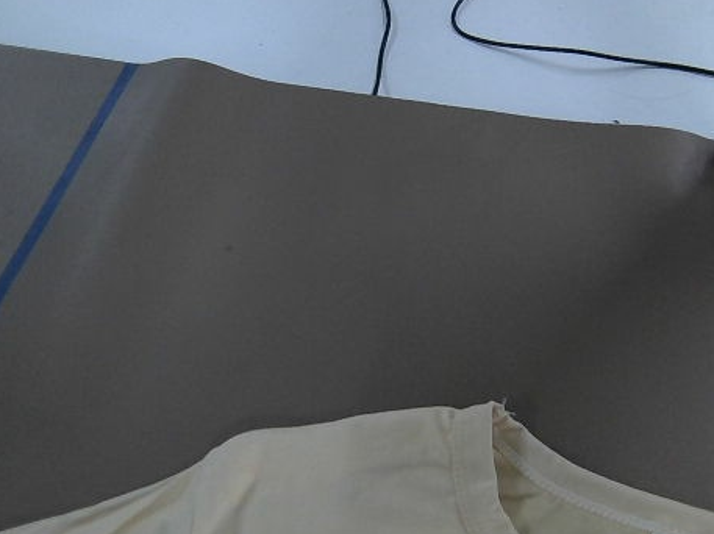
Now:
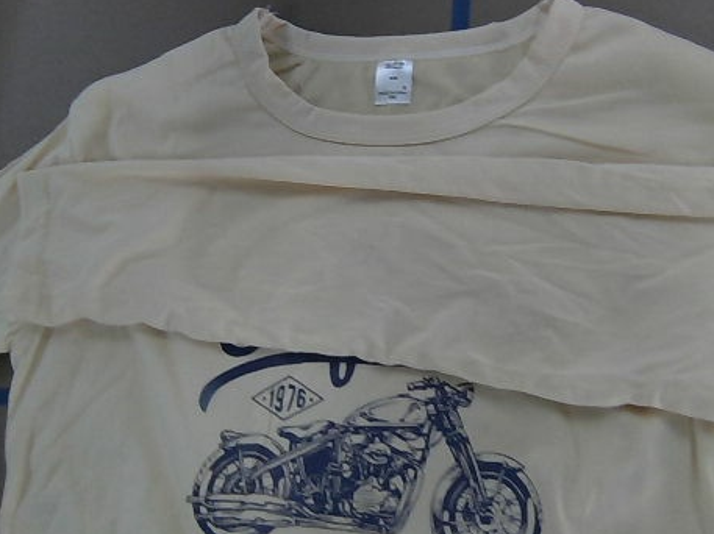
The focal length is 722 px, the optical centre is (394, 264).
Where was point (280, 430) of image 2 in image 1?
out of view
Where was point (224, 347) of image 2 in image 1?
out of view
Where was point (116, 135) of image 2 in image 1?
[257, 516]
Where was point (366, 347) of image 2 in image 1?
out of view
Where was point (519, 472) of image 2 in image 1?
out of view
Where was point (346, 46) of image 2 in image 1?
[605, 492]
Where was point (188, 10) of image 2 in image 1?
[388, 361]
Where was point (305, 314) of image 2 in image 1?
out of view
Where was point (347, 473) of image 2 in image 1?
out of view
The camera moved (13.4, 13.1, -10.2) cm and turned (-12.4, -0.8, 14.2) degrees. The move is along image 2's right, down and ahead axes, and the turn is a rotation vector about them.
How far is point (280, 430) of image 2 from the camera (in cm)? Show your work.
Match in image 1: out of view, so can't triangulate
Depth ≈ 37.4 cm
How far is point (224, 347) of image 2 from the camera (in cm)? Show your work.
Match in image 1: out of view, so can't triangulate
Depth ≈ 39.3 cm
